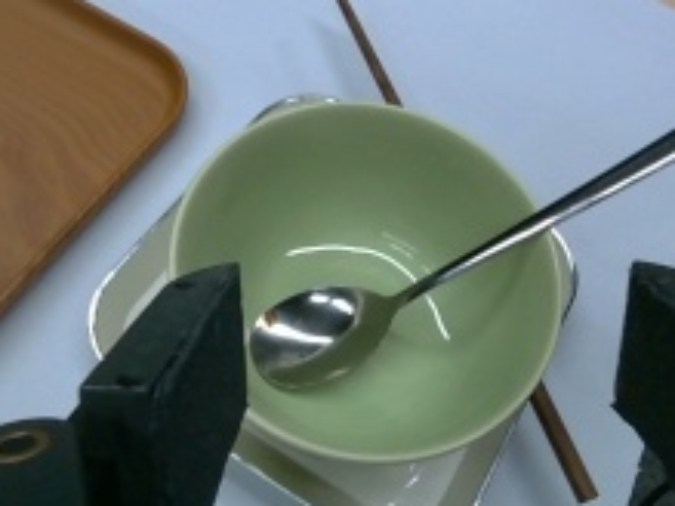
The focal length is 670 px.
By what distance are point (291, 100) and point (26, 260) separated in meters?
0.122

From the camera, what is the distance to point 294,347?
0.229 m

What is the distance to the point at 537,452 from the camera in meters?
0.248

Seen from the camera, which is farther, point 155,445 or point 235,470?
point 235,470

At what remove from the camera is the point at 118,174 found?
10.55 inches

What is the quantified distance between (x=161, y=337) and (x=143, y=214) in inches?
7.97

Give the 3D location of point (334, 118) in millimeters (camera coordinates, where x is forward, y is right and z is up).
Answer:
(229, -1, 46)

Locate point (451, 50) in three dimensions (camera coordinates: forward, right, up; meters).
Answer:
(0.343, 0.059, 0.104)

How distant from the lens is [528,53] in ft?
1.149

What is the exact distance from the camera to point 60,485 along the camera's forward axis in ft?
0.204

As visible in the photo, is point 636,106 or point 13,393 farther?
point 636,106

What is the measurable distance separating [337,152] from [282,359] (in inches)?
2.95

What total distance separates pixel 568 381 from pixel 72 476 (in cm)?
23.5

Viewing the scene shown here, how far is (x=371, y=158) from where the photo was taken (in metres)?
0.241

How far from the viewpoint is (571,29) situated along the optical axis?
1.194ft

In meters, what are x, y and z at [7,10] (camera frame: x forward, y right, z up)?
(0.311, -0.148, 0.109)

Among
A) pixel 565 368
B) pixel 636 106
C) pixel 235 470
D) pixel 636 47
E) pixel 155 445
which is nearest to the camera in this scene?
pixel 155 445

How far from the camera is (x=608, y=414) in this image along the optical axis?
26.0cm

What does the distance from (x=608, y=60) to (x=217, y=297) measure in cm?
33.0

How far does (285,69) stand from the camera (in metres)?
0.322

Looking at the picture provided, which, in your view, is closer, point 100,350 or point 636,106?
point 100,350

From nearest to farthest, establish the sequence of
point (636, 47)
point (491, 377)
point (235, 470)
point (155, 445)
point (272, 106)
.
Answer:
point (155, 445) < point (491, 377) < point (235, 470) < point (272, 106) < point (636, 47)

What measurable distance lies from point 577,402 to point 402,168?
0.117 metres
